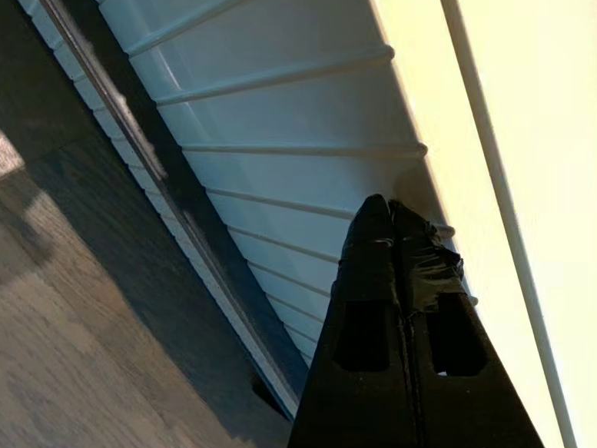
I'm wondering how far the handle @ (114, 92) is from the spot at pixel (219, 418).
A: 16 centimetres B: 44 centimetres C: 26 centimetres
B
Checking: how far is the spot at pixel (64, 16) from my camera right now?
A: 20 centimetres B: 31 centimetres C: 13 centimetres
A
quick q: the handle @ (114, 92) under 50 centimetres from the cam?
A: Yes B: No
A
I want the one farther from the camera, the spot at pixel (244, 170) or the spot at pixel (219, 418).
A: the spot at pixel (219, 418) B: the spot at pixel (244, 170)
A
Tell me if the spot at pixel (525, 180) is beyond 5 centimetres from the camera.
A: Yes B: No
A
How far off is the spot at pixel (386, 15) from whoever took this picture?
A: 82 centimetres B: 10 centimetres C: 40 centimetres D: 20 centimetres
B
The spot at pixel (80, 21) closer than the spot at pixel (555, 346)?
A: Yes B: No
B
